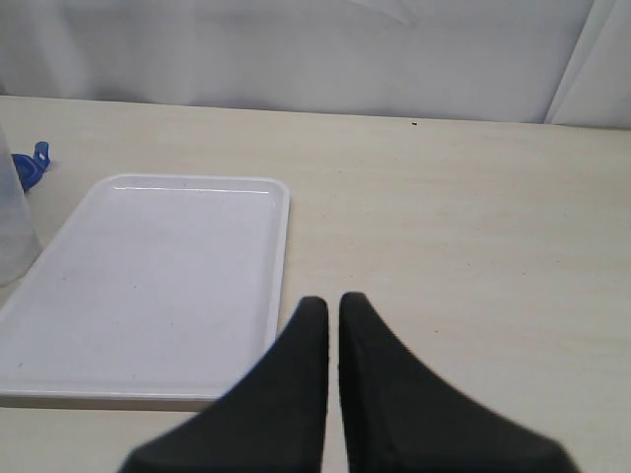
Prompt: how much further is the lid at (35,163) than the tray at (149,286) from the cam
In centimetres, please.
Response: 14.2

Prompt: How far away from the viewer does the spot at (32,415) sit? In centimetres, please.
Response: 30.5

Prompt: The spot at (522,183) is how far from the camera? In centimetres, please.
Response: 54.8

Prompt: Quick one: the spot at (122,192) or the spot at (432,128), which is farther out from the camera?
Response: spot at (432,128)

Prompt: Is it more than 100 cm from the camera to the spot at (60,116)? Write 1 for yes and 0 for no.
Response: 0

